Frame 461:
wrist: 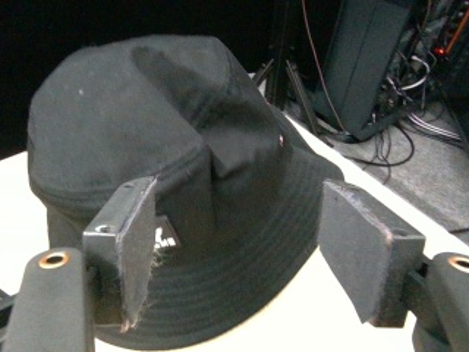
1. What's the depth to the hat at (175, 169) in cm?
Depth: 18.1 centimeters.
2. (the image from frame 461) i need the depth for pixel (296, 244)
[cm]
The depth is 26.7 centimeters.
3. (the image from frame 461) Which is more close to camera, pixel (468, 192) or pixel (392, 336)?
The closer one is pixel (392, 336).
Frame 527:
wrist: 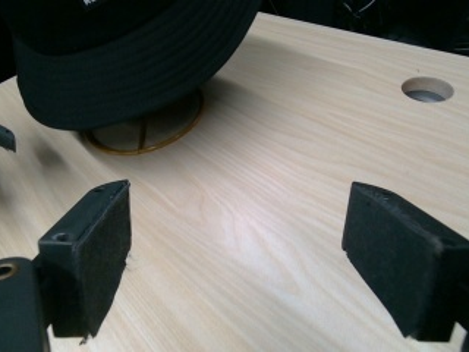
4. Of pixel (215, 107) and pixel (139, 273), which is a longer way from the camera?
Looks like pixel (215, 107).
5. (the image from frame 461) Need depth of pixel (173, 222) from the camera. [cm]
Pixel (173, 222) sits about 19.6 centimeters away.
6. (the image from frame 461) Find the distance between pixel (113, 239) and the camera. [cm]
Maybe 6.5 centimeters.
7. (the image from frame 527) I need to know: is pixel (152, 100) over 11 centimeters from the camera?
Yes
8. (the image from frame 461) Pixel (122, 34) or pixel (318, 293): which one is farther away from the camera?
Pixel (122, 34) is deeper.
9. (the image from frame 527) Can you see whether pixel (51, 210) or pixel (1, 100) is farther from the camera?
Pixel (1, 100) is further.
